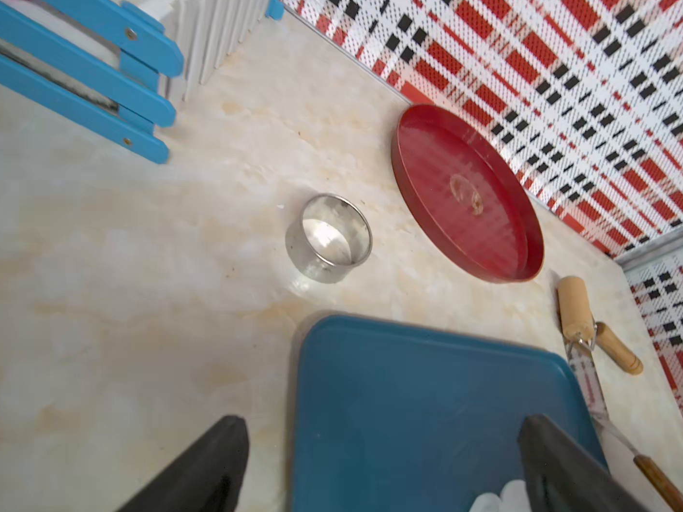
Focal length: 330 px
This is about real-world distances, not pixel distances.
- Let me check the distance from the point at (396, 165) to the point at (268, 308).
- My estimate is 24.4 cm.
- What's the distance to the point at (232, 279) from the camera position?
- Looks like 25.4 cm.
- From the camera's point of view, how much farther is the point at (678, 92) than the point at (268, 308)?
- 22.3 cm behind.
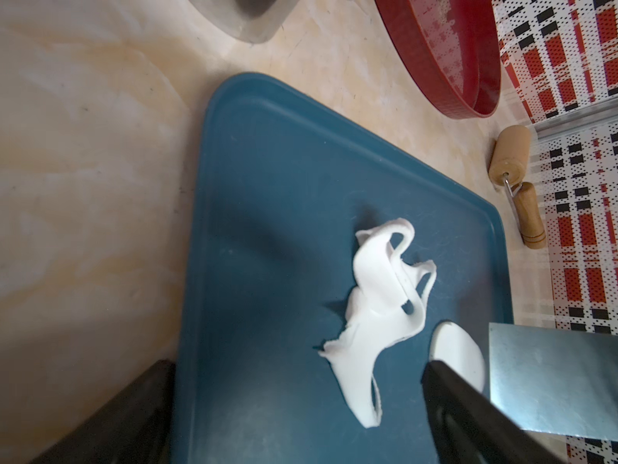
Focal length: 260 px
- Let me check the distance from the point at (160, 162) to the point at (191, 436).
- My estimate is 9.7 cm.
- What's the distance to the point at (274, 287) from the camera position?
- Looks like 12.2 cm.
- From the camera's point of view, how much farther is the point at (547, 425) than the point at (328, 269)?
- 6.1 cm behind.
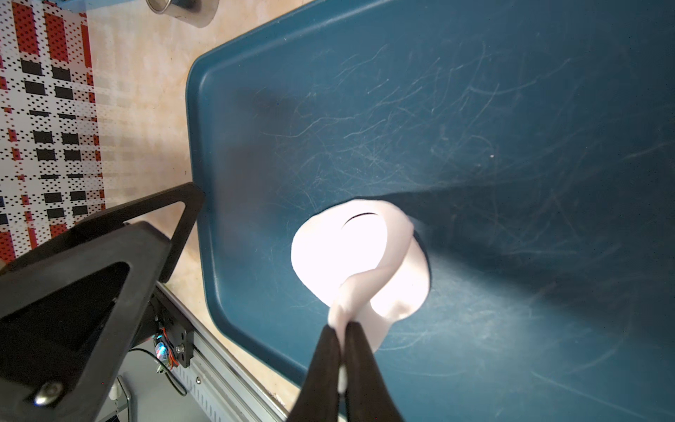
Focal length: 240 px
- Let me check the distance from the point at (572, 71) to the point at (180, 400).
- My estimate is 57.5 cm.
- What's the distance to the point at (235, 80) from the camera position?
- Looks like 21.0 cm.
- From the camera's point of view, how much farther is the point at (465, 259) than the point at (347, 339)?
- 4.4 cm behind.
